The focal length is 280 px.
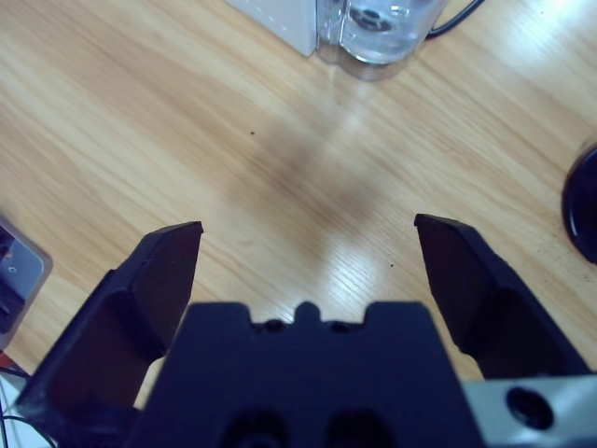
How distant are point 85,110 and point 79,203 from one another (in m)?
0.081

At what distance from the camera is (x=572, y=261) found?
227 millimetres

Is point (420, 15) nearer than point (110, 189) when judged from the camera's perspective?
Yes

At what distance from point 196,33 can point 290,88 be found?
9.2 centimetres

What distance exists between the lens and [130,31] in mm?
230

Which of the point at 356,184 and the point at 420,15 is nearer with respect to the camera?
the point at 420,15

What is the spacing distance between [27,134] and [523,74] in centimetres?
42.7

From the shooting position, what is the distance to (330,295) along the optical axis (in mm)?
236

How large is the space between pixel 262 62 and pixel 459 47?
0.525ft

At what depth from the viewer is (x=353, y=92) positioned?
22.6cm

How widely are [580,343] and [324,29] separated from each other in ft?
1.071

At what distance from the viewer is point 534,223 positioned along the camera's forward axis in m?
0.226

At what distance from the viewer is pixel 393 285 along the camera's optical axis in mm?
234

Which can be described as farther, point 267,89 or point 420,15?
point 267,89

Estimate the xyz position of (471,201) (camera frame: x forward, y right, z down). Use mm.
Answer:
(228, 136, -30)

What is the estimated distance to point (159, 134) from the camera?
0.769 feet

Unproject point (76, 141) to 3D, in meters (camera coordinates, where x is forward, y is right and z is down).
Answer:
(0.237, -0.200, -0.083)

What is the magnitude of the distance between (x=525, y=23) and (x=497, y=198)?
144 mm

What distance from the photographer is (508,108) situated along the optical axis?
222mm

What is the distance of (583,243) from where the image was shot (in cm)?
21.9

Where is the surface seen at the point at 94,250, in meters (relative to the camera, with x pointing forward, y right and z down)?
(0.242, -0.186, 0.012)
